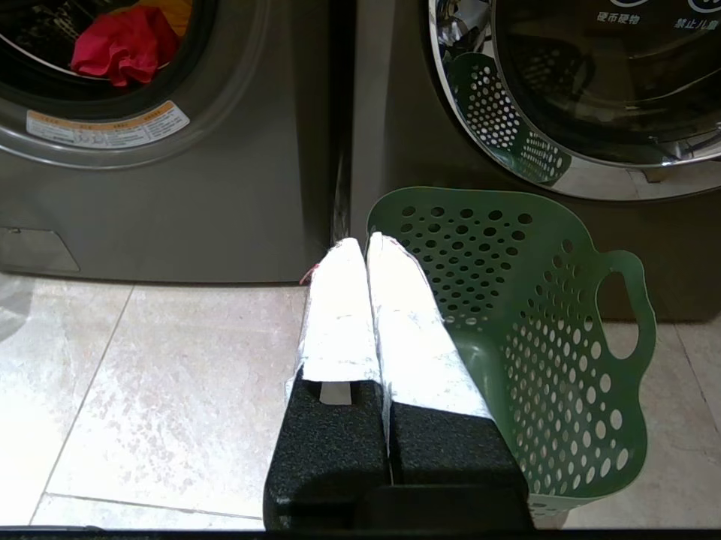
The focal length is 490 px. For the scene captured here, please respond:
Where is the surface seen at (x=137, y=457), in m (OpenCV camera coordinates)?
(-0.338, 0.285, 0.709)

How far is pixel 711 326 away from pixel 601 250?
0.35 m

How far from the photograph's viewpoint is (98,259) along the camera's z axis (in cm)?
84.5

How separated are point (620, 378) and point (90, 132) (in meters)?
0.71

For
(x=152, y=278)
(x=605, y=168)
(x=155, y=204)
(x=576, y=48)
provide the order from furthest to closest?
(x=152, y=278), (x=155, y=204), (x=605, y=168), (x=576, y=48)

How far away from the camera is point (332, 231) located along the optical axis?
853mm

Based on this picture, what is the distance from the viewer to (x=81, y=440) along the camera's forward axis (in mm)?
718

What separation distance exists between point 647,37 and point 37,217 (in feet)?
2.90

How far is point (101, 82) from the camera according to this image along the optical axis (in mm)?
681

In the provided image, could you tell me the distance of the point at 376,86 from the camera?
0.58 meters

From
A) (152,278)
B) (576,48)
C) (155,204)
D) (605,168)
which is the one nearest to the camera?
(576,48)

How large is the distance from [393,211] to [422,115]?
12.9 centimetres

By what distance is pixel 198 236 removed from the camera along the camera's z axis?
2.628ft

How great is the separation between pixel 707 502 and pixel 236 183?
0.81 meters

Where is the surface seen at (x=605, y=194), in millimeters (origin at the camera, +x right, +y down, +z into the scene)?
(312, -96, 633)

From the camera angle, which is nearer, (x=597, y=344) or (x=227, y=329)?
(x=597, y=344)

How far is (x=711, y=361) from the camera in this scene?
0.85m

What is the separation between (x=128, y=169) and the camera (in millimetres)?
680

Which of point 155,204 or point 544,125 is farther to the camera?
point 155,204

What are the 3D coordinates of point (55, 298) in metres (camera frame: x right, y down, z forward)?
(-0.581, 0.055, 0.884)

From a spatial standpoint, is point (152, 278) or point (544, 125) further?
point (152, 278)

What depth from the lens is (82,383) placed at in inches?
30.60

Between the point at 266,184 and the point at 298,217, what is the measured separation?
83 millimetres
